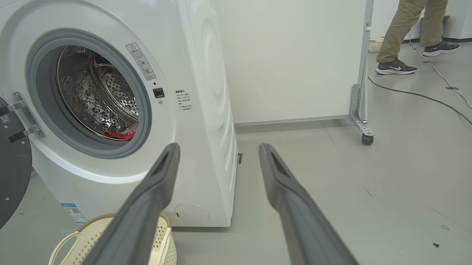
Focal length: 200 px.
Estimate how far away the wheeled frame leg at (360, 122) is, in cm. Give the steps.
True size: about 25.3 cm
Opposite edges: (351, 91), (367, 144)
Size in pixels = sqrt((367 - 351)^2 + (144 - 91)^2) = 55 px
Depth = focal length * true size / size in pixels = 200 * 25.3 / 55 = 92.0 cm
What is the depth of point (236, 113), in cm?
105.8
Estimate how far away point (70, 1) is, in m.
0.372
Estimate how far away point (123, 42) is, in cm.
40.4
